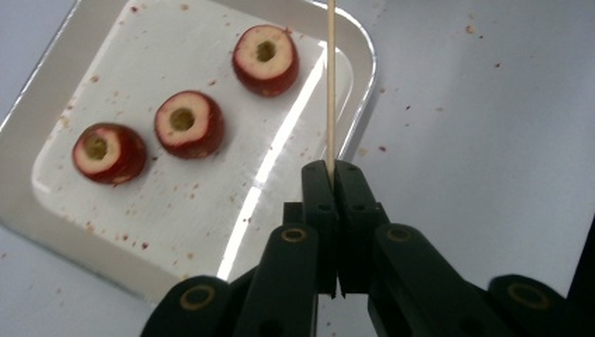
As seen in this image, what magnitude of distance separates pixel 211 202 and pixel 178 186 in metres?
0.018

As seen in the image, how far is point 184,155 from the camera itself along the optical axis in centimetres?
13.4

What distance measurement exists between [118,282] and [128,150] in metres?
0.056

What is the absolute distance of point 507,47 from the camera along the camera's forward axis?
0.494 ft

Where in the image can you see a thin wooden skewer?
(330, 84)

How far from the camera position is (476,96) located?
14.8 centimetres

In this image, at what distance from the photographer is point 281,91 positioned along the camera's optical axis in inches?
5.64

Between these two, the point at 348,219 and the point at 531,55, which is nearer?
the point at 348,219

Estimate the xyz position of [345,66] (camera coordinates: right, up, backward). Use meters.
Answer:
(0.024, 0.051, -0.152)

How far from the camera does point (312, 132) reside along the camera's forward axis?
0.483 ft

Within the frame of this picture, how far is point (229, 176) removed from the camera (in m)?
0.146

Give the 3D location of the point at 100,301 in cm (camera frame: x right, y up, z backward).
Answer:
(-9.4, -6.3, -14.3)

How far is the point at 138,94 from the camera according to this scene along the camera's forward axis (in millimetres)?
157

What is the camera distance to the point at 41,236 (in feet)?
0.437

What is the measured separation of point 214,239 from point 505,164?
0.460ft

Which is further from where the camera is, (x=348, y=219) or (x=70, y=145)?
(x=70, y=145)

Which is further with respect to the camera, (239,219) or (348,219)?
(239,219)

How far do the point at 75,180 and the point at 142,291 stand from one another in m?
0.070
